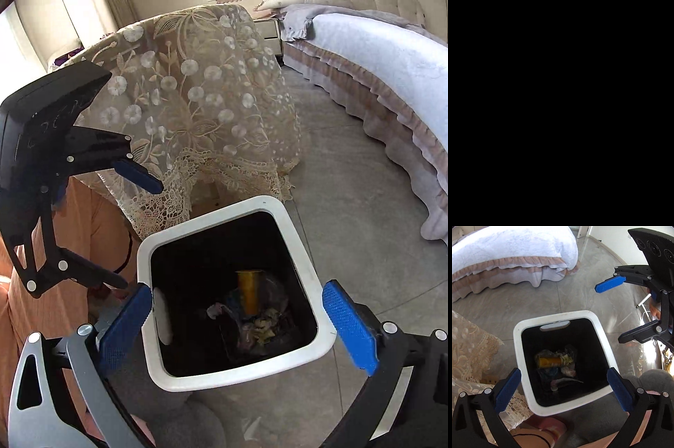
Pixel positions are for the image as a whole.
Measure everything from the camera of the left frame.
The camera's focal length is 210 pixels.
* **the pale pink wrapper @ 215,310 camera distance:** 39 cm.
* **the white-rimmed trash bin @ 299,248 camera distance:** 22 cm.
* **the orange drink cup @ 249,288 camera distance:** 40 cm.
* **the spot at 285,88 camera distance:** 43 cm.
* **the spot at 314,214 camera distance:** 56 cm.
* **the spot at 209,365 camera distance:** 30 cm.
